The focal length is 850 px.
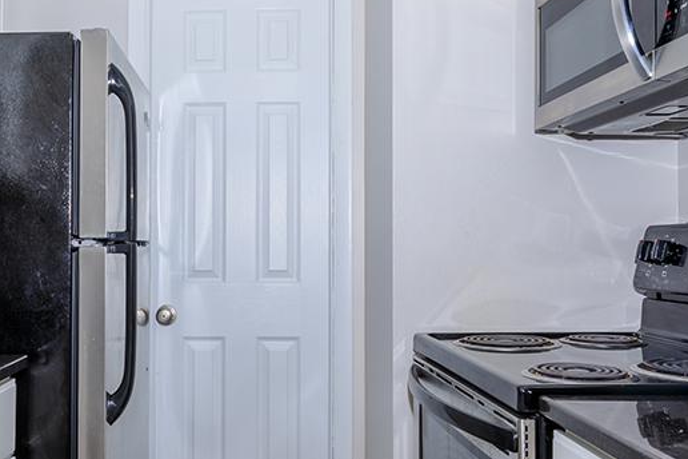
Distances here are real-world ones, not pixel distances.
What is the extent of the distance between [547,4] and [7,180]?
1.38 meters

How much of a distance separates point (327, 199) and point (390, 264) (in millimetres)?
721

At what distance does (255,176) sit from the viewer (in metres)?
3.00

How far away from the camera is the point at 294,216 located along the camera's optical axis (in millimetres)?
2986

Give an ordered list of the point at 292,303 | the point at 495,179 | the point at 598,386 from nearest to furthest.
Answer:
the point at 598,386 → the point at 495,179 → the point at 292,303

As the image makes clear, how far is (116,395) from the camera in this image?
2.10 meters

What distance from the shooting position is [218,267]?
9.70 ft

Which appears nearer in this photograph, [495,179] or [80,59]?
[80,59]

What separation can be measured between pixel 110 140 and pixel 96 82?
139mm

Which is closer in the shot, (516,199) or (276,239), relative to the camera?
(516,199)

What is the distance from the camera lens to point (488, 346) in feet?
6.44

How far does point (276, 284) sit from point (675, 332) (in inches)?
54.4

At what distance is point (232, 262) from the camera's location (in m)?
2.97

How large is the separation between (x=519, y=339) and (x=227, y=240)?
1230 mm

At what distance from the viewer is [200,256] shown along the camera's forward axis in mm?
2953

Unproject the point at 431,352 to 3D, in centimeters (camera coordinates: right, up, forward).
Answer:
(21, -30, 206)

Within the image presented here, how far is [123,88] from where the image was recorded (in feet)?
7.26

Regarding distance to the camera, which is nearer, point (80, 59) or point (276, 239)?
point (80, 59)

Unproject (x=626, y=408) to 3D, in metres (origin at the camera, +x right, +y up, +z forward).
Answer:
(0.40, -0.26, 1.24)

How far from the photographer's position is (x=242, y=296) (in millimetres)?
2957

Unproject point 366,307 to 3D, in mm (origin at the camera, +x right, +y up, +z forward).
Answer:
(70, -268, 2888)

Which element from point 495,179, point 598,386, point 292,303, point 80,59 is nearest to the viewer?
point 598,386

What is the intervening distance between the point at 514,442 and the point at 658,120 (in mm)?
1021
